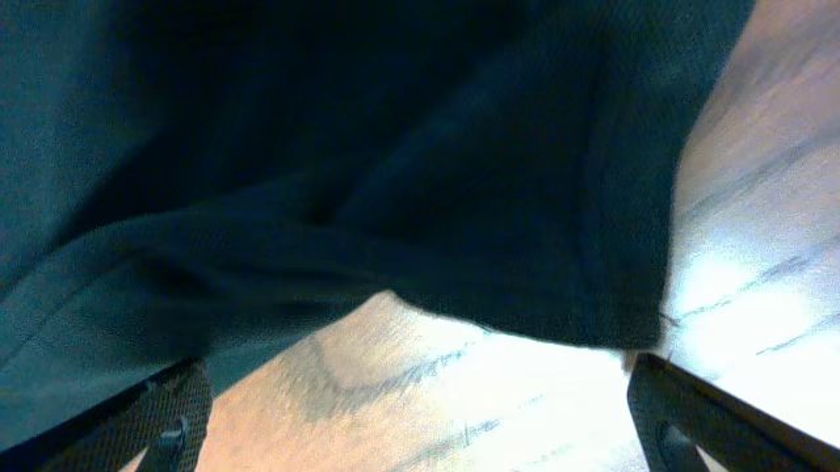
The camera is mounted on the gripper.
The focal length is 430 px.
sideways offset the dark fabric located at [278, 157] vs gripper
1.3 in to the left
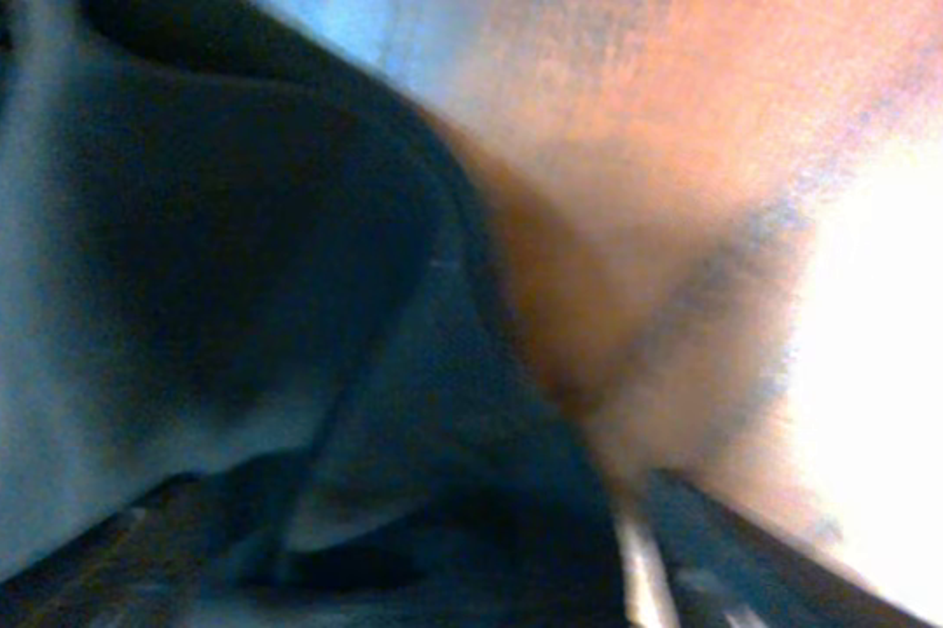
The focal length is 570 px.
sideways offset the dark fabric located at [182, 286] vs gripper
1.9 in to the left
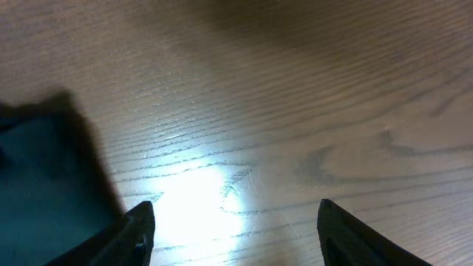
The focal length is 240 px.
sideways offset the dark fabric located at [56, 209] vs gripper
6.2 in to the left
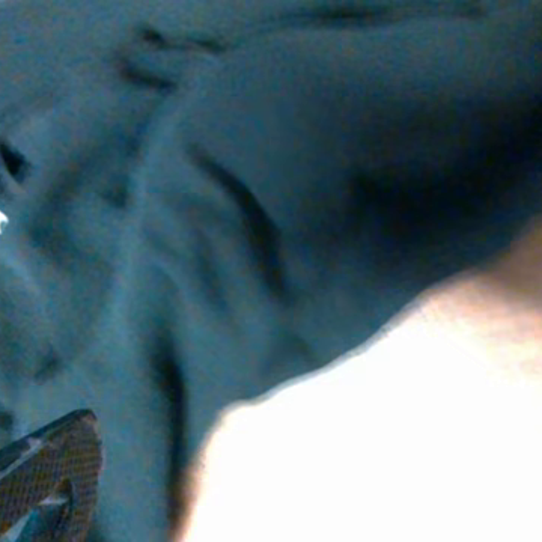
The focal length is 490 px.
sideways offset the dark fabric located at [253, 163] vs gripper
1.3 in to the left
